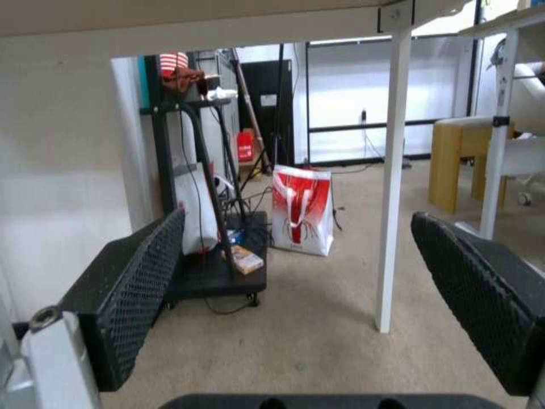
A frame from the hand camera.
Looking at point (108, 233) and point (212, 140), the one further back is point (212, 140).
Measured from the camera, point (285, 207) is 1.37 meters away.
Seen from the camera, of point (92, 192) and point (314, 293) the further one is point (314, 293).
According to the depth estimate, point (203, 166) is 1.00 meters from the camera.
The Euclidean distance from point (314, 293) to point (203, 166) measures 0.57 meters.
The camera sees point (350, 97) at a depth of 2.88 meters.
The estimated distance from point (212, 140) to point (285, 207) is 0.75 meters.
